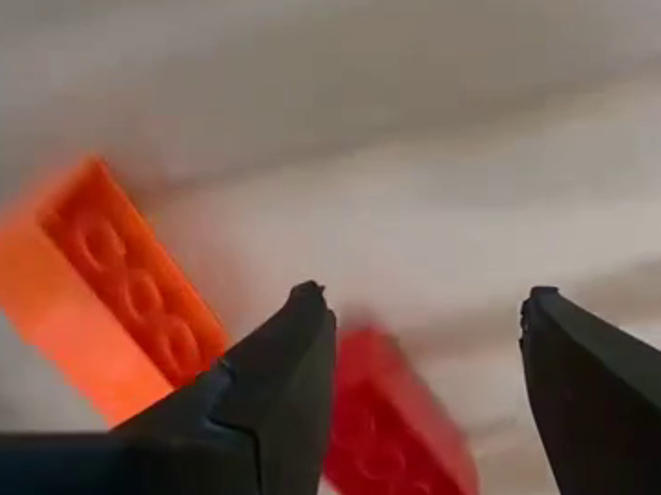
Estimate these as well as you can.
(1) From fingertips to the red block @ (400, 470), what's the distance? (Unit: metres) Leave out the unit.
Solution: 0.069
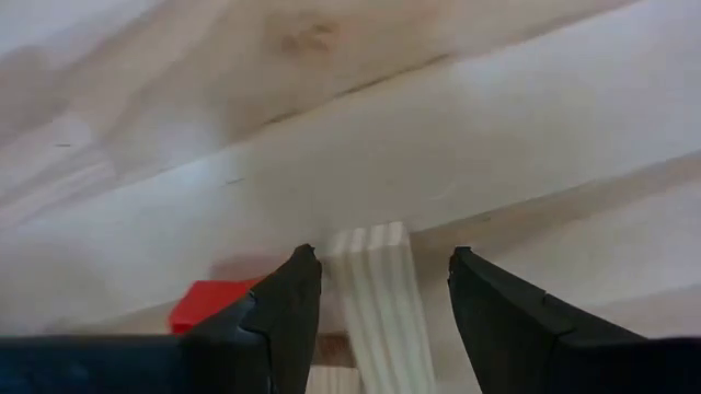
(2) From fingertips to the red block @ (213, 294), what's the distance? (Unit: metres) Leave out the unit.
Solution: 0.055
